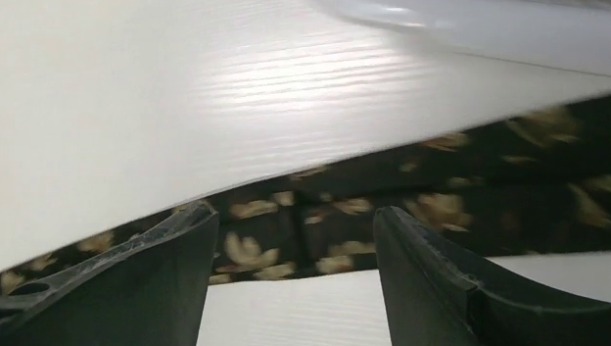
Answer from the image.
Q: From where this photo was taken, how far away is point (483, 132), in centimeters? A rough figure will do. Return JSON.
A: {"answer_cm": 22}
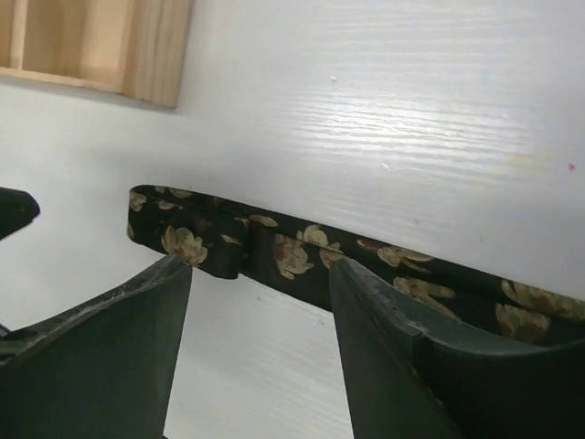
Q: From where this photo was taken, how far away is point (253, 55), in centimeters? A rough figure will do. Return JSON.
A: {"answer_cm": 24}
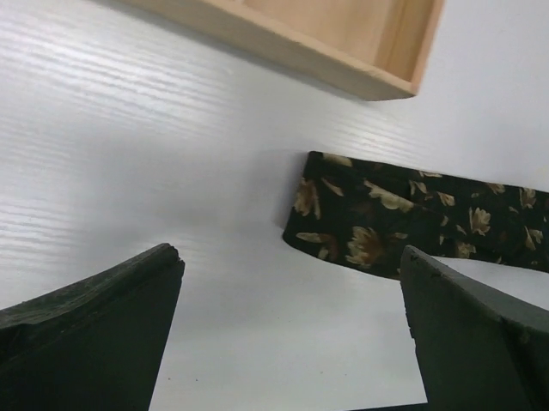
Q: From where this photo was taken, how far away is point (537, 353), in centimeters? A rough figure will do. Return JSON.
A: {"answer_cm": 6}
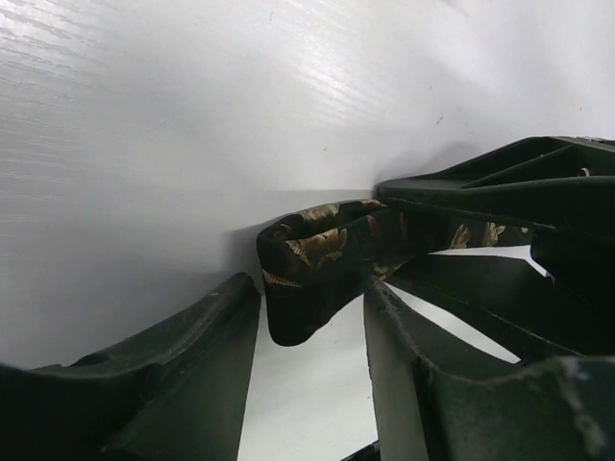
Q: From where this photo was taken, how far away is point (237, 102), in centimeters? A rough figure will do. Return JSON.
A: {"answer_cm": 13}
